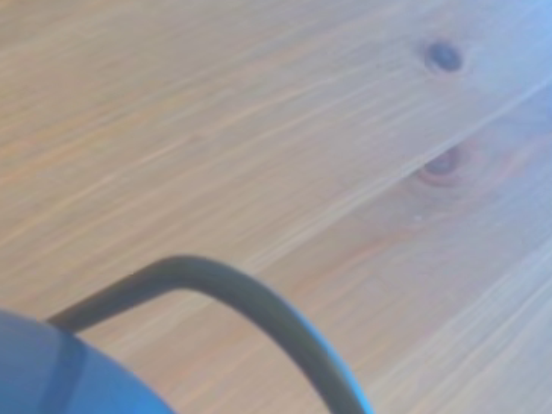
Which is farther away in this picture, pixel column 489, row 255 or pixel column 112, row 161? Reply in plain English.
Pixel column 489, row 255 sits farther back.
Estimate depth: pixel column 326, row 131. Reply in plain English.
The depth is 304 mm.
How far is pixel column 428, row 322 located from pixel column 38, row 228? Reply in plain English.
About 124 mm, straight-line.
checking depth order, pixel column 38, row 228 or pixel column 428, row 322 nearer the camera? Reply in plain English.
Pixel column 38, row 228, it seems.
How far is pixel column 388, row 352 from where the picture was taken? Reply in plain English.
It's 281 mm away.
What is the distance between the camera and pixel column 323, row 182? Reply in plain English.
It's 295 mm away.
